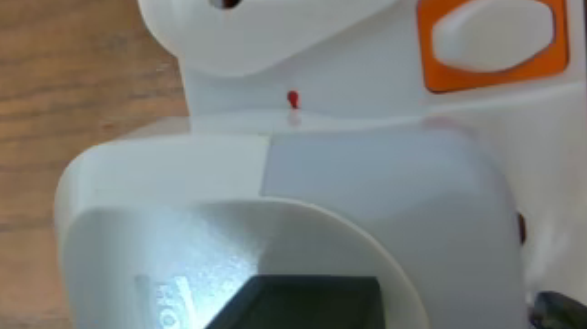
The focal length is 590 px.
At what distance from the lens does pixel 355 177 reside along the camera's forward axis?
0.240 ft

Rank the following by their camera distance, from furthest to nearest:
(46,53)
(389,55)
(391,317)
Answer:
(46,53) → (389,55) → (391,317)

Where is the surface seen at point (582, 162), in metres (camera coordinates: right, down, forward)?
(0.045, 0.000, 0.100)

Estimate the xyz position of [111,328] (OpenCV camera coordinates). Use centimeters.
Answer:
(-2.8, 2.5, 8.7)

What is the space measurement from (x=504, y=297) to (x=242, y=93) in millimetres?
52

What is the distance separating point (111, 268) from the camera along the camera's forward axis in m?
0.083

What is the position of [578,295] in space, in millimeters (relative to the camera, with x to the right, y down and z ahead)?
(47, 22, 107)

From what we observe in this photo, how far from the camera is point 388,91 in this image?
0.096m

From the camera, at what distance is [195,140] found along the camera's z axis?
8.1cm

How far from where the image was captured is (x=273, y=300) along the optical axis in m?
0.066

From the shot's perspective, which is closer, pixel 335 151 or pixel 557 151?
pixel 335 151

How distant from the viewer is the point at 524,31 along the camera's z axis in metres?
0.092

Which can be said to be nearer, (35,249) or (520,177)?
(520,177)

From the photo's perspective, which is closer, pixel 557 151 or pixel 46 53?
pixel 557 151

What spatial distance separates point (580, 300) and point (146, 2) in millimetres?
90

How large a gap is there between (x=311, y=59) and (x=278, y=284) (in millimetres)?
41

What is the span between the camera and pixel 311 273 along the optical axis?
0.236 feet

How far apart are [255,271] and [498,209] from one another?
0.098ft

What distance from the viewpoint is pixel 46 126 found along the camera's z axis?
0.149 m

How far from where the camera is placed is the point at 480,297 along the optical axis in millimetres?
73

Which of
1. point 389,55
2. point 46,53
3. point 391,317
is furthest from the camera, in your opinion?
point 46,53

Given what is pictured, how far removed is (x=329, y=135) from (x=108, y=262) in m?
0.037

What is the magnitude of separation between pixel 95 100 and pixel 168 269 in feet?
0.254
